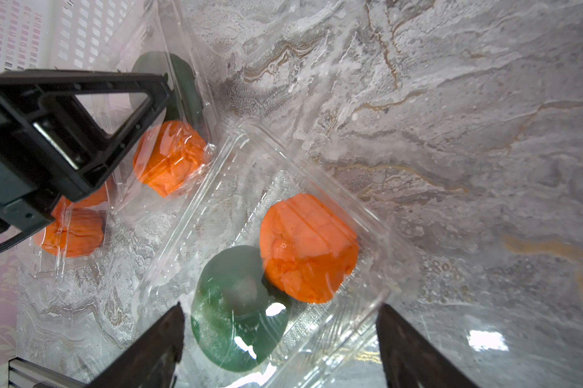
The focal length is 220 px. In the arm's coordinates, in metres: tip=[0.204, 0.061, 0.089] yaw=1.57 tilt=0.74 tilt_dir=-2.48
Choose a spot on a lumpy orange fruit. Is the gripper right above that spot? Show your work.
Lumpy orange fruit: pixel (308, 244)
Spot straight below the gripper: (307, 293)
Error right in the picture ≈ 0.002 m
Error up in the picture ≈ 0.026 m
Picture right, in the arm's axes = (cos(yaw), sin(yaw)) = (cos(1.57), sin(1.57)) = (0.001, 1.000)
Picture up, in the arm's axes = (-sin(yaw), cos(yaw)) = (-1.000, 0.001)
Move = error right × picture right + error up × picture up = 0.002 × (0.001, 1.000) + 0.026 × (-1.000, 0.001) = (-0.026, 0.002) m
Target = tip + move = (0.204, 0.061) + (-0.026, 0.002) = (0.178, 0.063) m
Length of the move = √((-0.026)² + 0.002²) = 0.026 m
Lined up (within 0.02 m)? 0.026 ≥ 0.02, so no
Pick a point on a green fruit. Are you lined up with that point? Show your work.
Green fruit: pixel (240, 309)
Spot straight below the gripper: (307, 293)
Error right in the picture ≈ -0.037 m
Error up in the picture ≈ -0.012 m
Picture right, in the arm's axes = (cos(yaw), sin(yaw)) = (cos(1.57), sin(1.57)) = (0.001, 1.000)
Picture up, in the arm's axes = (-sin(yaw), cos(yaw)) = (-1.000, 0.001)
Move = error right × picture right + error up × picture up = -0.037 × (0.001, 1.000) + (-0.012) × (-1.000, 0.001) = (0.012, -0.037) m
Target = tip + move = (0.204, 0.061) + (0.012, -0.037) = (0.216, 0.024) m
Length of the move = √(0.012² + (-0.037)²) = 0.039 m
Lined up (within 0.02 m)? 0.039 ≥ 0.02, so no
